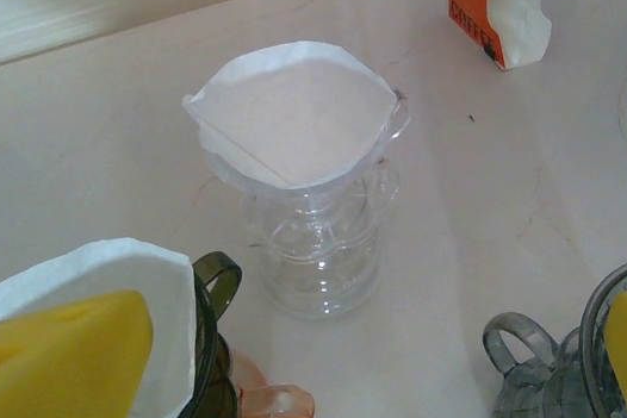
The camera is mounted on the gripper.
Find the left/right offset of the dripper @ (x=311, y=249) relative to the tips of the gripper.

41 mm to the left

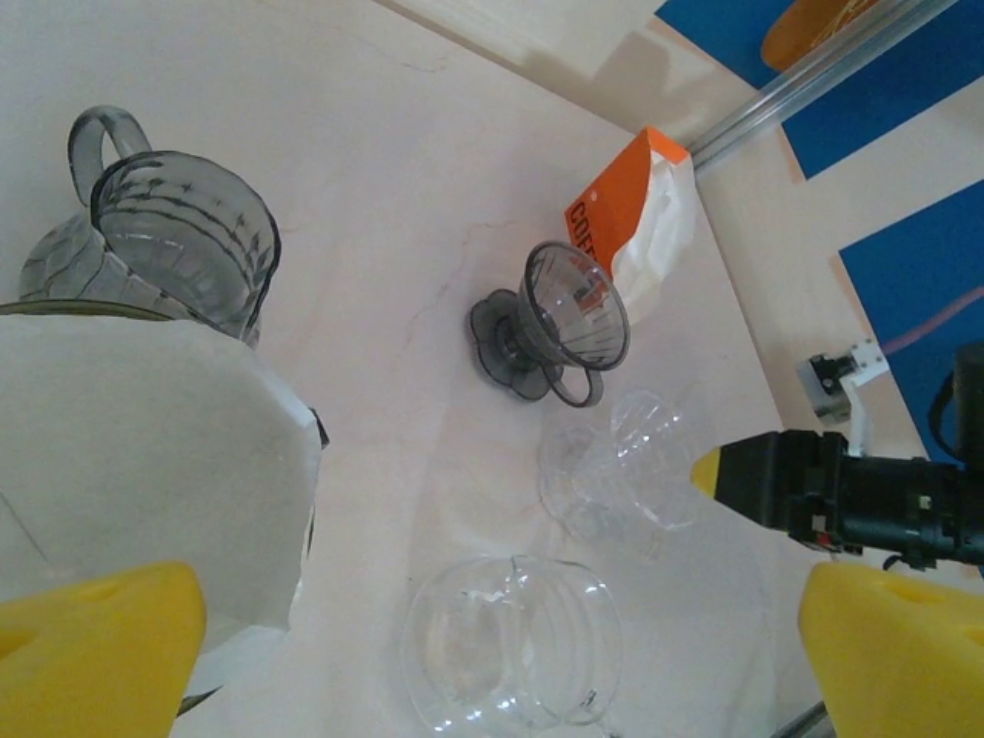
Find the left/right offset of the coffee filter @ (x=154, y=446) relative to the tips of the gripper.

99 mm to the left

